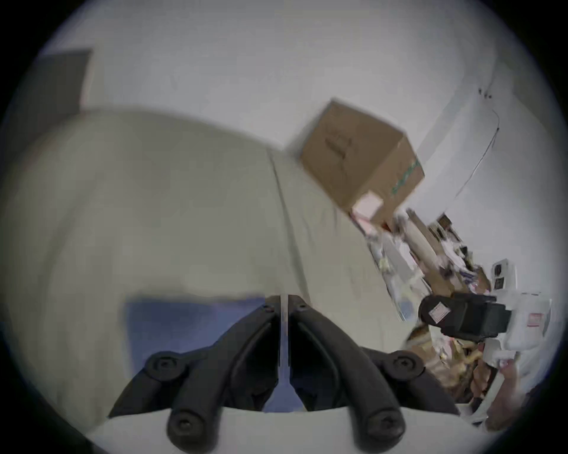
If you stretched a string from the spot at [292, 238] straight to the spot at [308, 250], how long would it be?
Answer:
5.2 cm
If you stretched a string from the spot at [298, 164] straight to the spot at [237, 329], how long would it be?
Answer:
105.3 cm
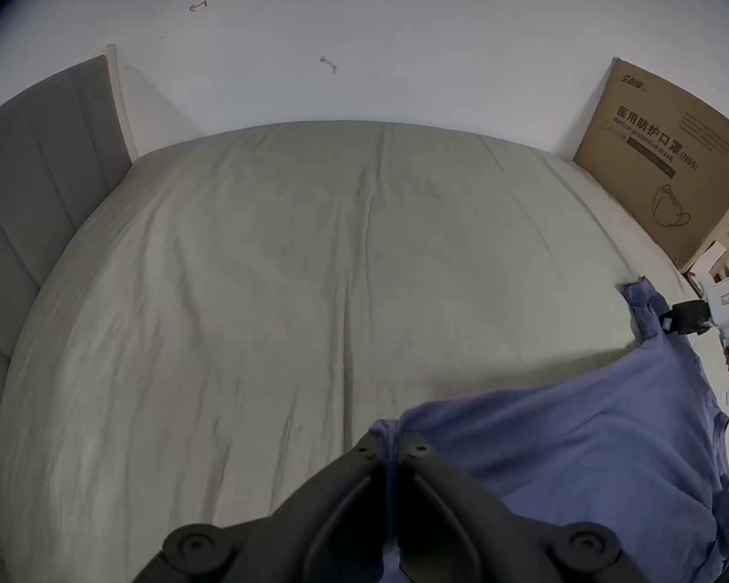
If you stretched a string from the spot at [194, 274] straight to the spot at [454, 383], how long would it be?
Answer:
29.4 cm
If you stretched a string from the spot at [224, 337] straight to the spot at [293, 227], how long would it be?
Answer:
16.5 cm
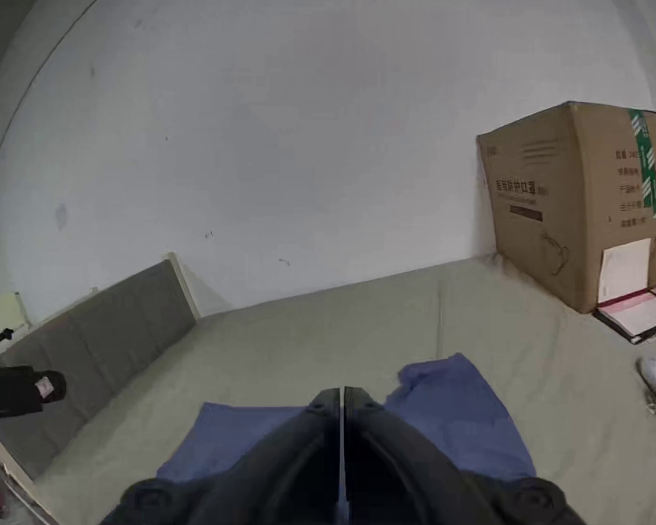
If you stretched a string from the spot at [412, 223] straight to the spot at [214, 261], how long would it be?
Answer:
93.1 cm
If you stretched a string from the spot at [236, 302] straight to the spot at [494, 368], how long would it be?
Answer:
116.5 cm
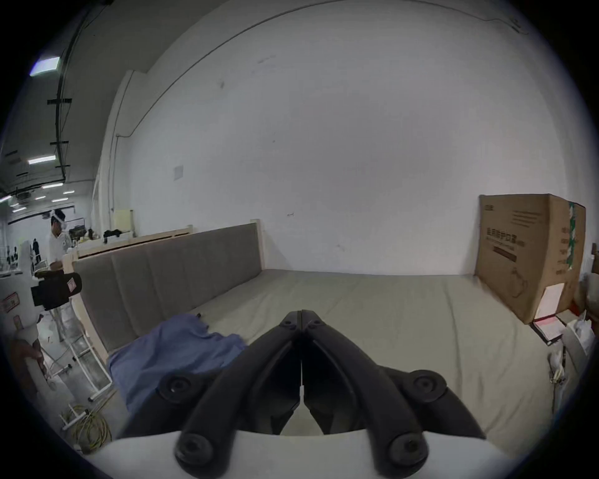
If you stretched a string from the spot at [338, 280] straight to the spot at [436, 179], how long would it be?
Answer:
84.1 cm
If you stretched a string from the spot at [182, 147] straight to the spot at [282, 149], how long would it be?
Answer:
135.3 cm
